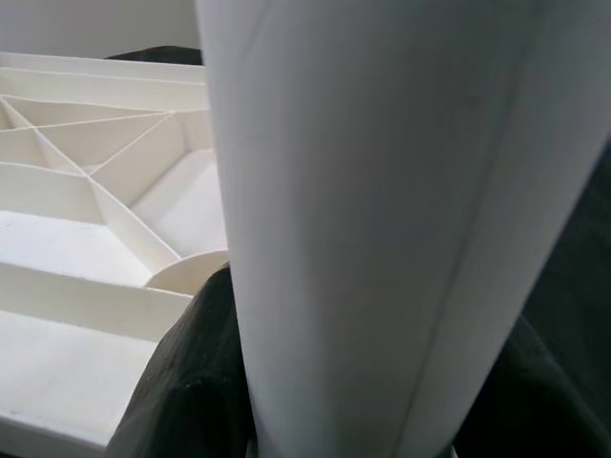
For point (84, 250) and point (374, 37), how much farther from the camera is the first?
(A) 14 cm
(B) 6 cm
(C) 9 cm
(D) 21 cm

(A) 14 cm

For point (105, 233) and point (484, 222), how much farther from the camera is the first?
(A) 27 cm
(B) 14 cm

(B) 14 cm

For point (69, 287) and point (528, 48), how much farther from the camera is the first?
(A) 33 cm
(B) 18 cm
(C) 10 cm
(D) 61 cm

(C) 10 cm

How far into the scene is point (489, 188), counting from the camera?
(A) 3 cm
(B) 11 cm
(C) 4 cm
(D) 7 cm

(C) 4 cm

What is the Euclidean distance between point (484, 222) and point (84, 250)?
(A) 18 cm
(B) 9 cm
(C) 4 cm

(A) 18 cm

